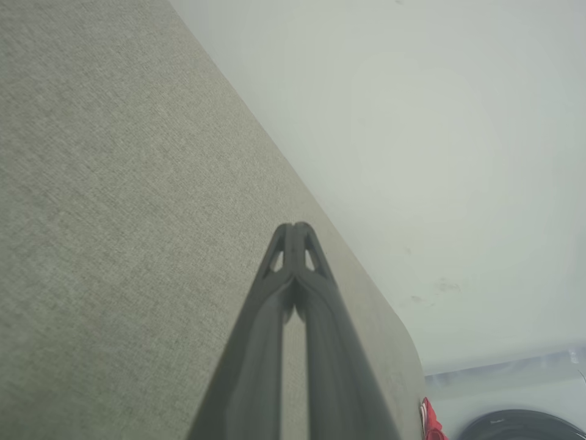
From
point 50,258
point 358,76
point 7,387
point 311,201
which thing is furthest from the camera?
point 358,76

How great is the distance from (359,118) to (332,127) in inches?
2.20

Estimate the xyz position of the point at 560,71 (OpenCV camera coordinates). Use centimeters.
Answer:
(46.9, -26.1, 48.1)

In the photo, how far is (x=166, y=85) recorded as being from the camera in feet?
0.877

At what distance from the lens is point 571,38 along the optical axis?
0.448 meters

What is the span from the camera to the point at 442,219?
2.293 ft

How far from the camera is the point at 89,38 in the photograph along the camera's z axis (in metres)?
0.214

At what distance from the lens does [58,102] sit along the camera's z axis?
0.578 ft

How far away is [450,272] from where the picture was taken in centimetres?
80.1

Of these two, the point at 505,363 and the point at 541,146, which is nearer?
the point at 541,146

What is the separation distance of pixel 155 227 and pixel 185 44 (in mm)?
241

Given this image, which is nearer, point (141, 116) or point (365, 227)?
point (141, 116)

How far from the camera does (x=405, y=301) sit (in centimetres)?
89.1

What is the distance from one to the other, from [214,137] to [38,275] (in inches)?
7.68

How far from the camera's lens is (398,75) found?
1.721ft

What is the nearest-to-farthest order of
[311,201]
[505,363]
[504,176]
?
[311,201] < [504,176] < [505,363]

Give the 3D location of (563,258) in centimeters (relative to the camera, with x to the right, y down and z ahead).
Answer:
(69.3, 10.1, 72.6)

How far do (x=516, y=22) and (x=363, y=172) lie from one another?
364 mm

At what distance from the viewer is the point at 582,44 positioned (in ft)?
1.481

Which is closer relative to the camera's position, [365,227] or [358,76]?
[358,76]

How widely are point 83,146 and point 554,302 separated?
112.8cm

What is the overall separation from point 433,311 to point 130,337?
0.924 metres

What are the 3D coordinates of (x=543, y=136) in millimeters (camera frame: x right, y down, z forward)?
(494, -164, 553)
